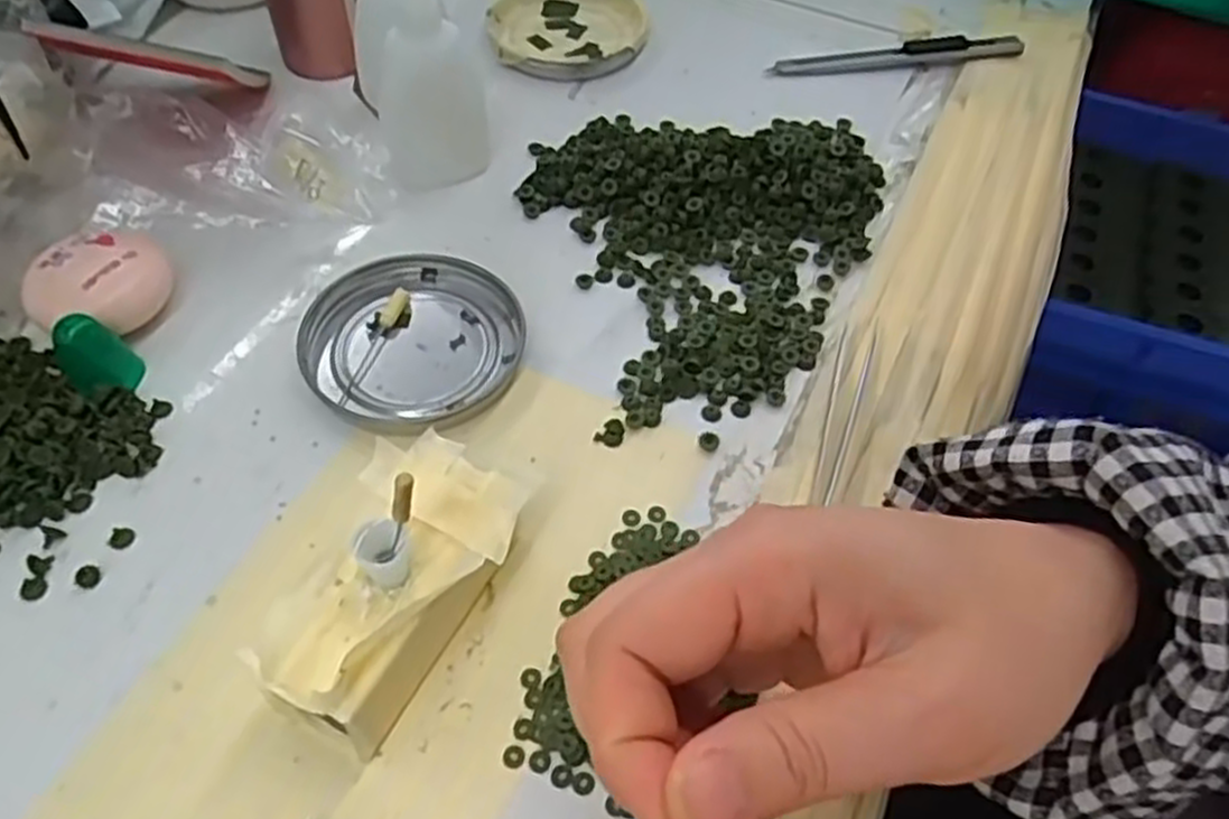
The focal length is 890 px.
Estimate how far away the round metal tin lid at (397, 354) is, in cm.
32.9
